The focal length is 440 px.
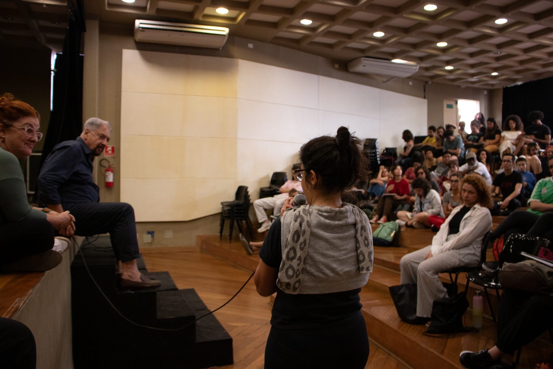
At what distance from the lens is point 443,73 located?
384 inches

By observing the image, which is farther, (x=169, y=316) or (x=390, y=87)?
(x=390, y=87)

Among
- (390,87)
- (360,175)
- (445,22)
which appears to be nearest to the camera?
(360,175)

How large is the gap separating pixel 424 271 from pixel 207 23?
205 inches

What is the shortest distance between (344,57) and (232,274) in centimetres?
514

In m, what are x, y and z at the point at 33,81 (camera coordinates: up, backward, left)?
(2.05, -8.62, 4.82)

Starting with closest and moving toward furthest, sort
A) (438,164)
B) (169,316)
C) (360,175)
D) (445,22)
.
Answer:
1. (360,175)
2. (169,316)
3. (445,22)
4. (438,164)

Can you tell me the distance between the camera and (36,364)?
1559 mm

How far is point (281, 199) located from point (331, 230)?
222 inches

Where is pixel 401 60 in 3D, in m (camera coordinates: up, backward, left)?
(2.48, -8.74, -2.52)

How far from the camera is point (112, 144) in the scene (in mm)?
6758

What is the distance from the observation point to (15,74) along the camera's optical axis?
8500mm

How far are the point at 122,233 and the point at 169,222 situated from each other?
4197 millimetres

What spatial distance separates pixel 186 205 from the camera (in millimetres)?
7105

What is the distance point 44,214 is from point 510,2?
6389 mm

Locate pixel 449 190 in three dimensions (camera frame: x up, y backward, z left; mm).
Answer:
(-85, -6312, -2513)

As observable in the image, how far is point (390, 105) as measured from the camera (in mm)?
9547

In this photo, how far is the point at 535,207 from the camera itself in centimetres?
401

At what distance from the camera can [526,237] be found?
2.86 m

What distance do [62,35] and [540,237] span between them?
24.3 feet

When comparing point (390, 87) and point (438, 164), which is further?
point (390, 87)

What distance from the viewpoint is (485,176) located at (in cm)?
661

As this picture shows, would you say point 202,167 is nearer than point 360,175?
No
